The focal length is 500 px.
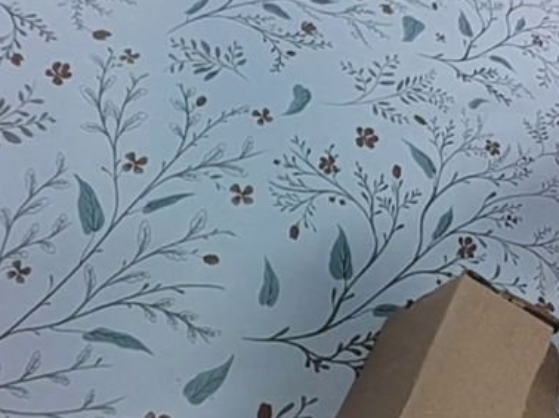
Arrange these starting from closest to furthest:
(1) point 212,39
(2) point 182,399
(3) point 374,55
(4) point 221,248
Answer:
(2) point 182,399 < (4) point 221,248 < (1) point 212,39 < (3) point 374,55

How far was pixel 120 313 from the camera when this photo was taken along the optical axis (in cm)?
24.0

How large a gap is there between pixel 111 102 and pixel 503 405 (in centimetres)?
25.7

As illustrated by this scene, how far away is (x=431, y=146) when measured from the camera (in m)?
0.331

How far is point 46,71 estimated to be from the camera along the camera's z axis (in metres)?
0.279

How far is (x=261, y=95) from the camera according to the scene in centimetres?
31.1

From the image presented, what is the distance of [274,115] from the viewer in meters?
0.308

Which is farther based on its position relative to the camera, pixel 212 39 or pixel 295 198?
pixel 212 39

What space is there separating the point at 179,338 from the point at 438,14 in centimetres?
33.0

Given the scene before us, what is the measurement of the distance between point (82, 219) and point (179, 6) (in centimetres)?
16.4

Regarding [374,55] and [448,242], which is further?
[374,55]

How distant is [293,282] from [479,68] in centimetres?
24.4

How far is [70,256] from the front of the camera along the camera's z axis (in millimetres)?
244

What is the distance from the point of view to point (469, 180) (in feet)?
1.079

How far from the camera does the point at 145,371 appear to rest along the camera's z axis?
0.233 metres

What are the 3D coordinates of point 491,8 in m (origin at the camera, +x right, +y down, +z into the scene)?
(0.199, -0.188, 0.419)

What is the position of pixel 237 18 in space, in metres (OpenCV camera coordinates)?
(-0.029, -0.132, 0.331)

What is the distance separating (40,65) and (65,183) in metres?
0.084

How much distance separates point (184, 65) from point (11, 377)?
0.208 metres

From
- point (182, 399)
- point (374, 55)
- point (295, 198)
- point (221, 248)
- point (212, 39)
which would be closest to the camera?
point (182, 399)

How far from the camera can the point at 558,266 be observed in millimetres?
323

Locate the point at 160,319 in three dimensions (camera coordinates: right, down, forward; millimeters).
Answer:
(-60, 56, 245)
